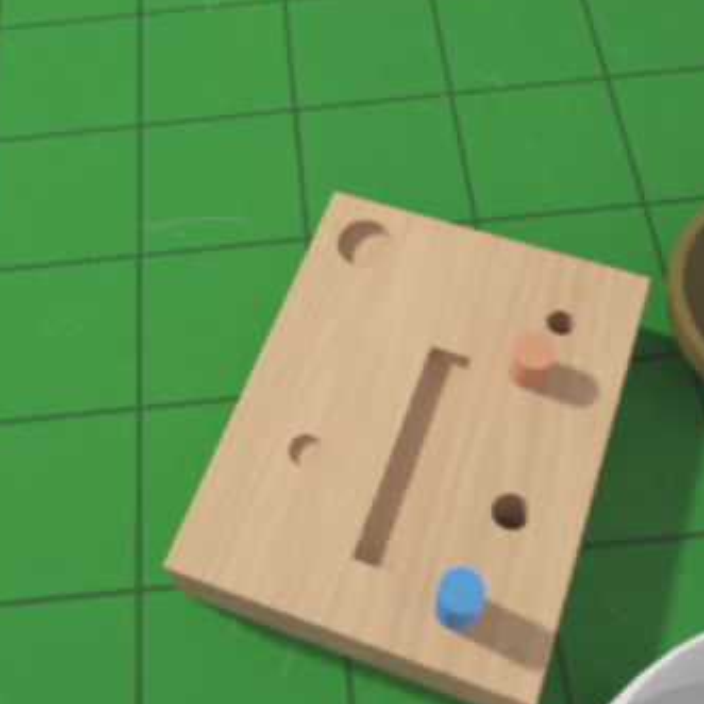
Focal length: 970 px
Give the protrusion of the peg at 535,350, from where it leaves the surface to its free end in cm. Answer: 1.3 centimetres
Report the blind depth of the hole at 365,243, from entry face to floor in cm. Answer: 0.5 centimetres
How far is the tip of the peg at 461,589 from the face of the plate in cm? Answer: 1.9 centimetres
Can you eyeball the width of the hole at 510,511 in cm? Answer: 1.0 centimetres
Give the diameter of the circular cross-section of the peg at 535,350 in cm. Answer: 1.2 centimetres
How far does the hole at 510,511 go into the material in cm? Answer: 2.0 centimetres
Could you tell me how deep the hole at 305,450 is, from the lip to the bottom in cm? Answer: 0.3 centimetres
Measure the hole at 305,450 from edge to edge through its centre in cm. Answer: 1.0 centimetres
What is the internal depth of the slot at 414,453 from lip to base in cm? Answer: 0.6 centimetres
